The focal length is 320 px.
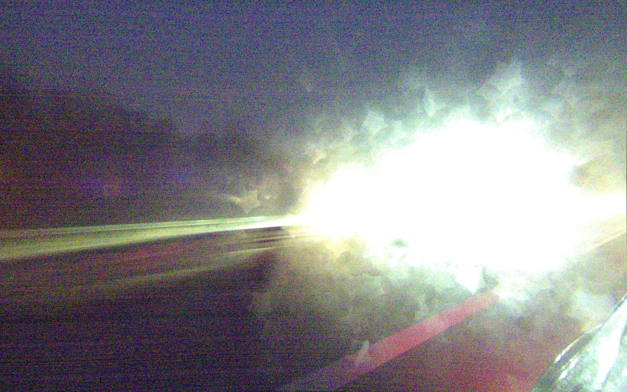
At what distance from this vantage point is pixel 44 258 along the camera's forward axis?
6292 mm

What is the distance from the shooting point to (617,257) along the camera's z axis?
7.66 m

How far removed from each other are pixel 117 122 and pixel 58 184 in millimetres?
6066

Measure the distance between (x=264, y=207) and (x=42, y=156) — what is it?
2160cm

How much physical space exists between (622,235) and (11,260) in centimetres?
1740

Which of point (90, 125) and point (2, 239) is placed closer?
point (2, 239)

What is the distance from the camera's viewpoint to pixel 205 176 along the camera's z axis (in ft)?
123

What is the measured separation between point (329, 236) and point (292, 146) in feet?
143

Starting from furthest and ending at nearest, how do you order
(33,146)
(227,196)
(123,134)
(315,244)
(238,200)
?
1. (227,196)
2. (238,200)
3. (123,134)
4. (33,146)
5. (315,244)

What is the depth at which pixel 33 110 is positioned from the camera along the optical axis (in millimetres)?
24474

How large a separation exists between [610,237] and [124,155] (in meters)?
28.3

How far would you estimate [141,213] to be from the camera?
84.2 ft

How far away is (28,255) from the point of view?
20.0ft

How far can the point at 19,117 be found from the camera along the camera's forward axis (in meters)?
24.3

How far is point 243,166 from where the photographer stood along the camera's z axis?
38394 millimetres

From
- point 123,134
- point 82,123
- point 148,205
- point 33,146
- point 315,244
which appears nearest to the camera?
point 315,244

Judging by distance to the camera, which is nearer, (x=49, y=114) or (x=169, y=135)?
(x=49, y=114)

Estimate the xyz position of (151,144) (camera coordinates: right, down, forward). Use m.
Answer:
(-15.11, -4.39, 30.94)

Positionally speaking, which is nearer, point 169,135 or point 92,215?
point 92,215

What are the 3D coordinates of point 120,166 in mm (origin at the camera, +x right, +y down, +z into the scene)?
(-14166, -1861, 24261)

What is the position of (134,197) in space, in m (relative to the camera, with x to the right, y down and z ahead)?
(-13.54, 0.39, 25.14)

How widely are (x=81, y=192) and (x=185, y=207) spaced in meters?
9.34

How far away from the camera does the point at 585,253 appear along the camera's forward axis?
26.9 feet
